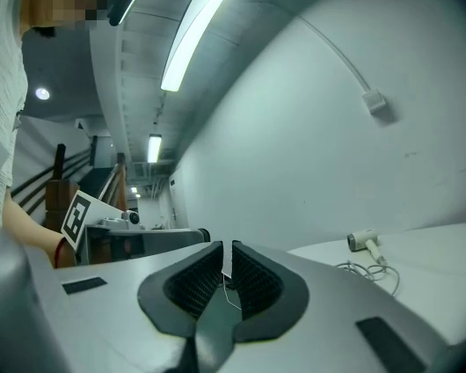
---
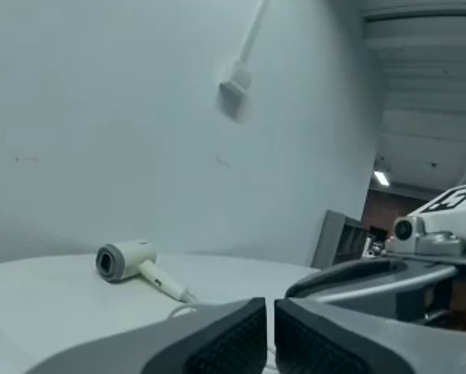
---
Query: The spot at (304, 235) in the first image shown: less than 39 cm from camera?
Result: nope
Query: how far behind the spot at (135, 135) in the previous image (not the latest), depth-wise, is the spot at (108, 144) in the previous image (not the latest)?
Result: I'd say 105.2 cm.
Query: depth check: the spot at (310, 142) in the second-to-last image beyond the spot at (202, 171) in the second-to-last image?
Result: nope
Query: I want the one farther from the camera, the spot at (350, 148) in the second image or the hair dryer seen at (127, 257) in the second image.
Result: Looks like the spot at (350, 148) in the second image.
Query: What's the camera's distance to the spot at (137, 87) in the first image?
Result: Approximately 109.8 cm.
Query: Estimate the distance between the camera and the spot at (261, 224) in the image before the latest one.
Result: About 100.6 cm.
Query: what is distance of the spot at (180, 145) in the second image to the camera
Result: 61.2 cm.
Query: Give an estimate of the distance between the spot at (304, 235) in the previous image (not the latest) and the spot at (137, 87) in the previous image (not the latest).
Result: Just about 217.0 cm.
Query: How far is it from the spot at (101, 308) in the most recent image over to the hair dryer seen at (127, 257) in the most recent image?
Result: That's roughly 11.1 cm.
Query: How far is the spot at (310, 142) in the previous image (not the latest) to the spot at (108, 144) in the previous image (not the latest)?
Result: It comes to 493.8 cm.
